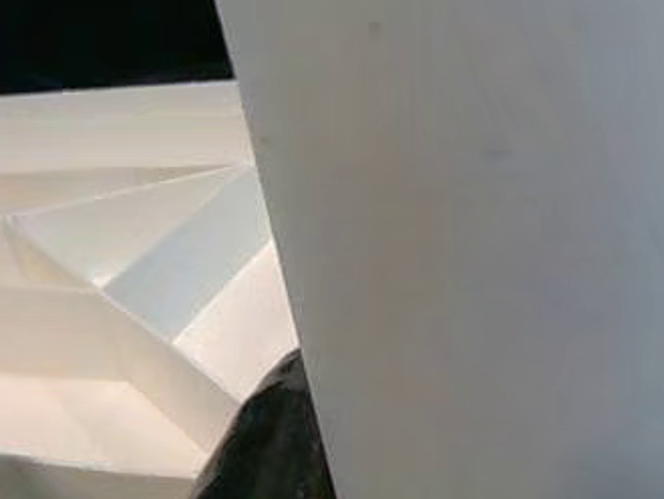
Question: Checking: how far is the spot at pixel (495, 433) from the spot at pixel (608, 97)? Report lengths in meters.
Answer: About 0.024 metres.

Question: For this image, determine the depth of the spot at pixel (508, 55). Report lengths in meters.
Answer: About 0.050 metres.

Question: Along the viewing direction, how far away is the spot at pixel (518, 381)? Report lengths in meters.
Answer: About 0.054 metres.

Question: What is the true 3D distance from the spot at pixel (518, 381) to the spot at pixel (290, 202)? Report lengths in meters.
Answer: About 0.020 metres.

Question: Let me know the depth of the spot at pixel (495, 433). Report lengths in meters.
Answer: About 0.055 metres.

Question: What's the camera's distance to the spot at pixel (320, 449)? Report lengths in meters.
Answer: About 0.066 metres.

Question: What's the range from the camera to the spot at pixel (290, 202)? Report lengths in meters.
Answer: About 0.059 metres.

